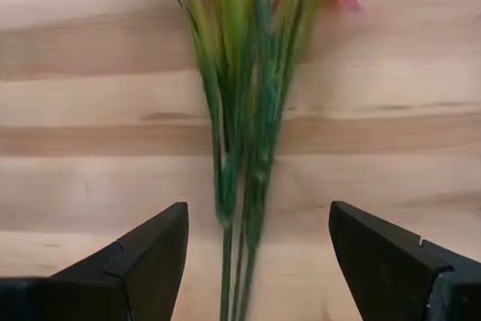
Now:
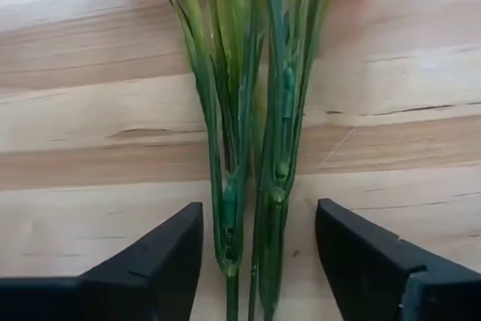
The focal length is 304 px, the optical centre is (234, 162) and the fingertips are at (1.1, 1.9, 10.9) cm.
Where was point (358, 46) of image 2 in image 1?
[341, 52]
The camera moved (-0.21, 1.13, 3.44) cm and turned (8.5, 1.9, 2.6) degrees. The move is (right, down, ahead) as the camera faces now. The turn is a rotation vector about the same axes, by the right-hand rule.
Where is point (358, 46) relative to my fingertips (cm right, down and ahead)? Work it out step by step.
Same point in image 1: (341, 52)
Lens distortion: small
With the camera's turn undone = (341, 52) rotated by (-8.5, -1.9, -2.6) degrees = (322, 97)
Disparity in y = 97 - 46 = 51 px
Pixels from centre = 97 - 162 = -65 px
Depth = (focal length × move down - pixels from centre × move ahead) / disparity = (304 × 1.13 - (-65) × 3.44) / 51 = (343.52 - (-223.6)) / 51 = 567.12 / 51 = 11.1 cm
Right of the camera = (x - centre x) × depth / focal length = (358 - 234) × 11.1 / 304 = 4.5 cm
Down from the camera = (y - centre y) × depth / focal length = (46 - 162) × 11.1 / 304 = -4.2 cm
From the fingertips = (right, down, depth) - fingertips = (4.5, -4.2, 11.1) - (1.1, 1.9, 10.9) = (3.4, -6.1, 0.2) cm
Between the fingers? no
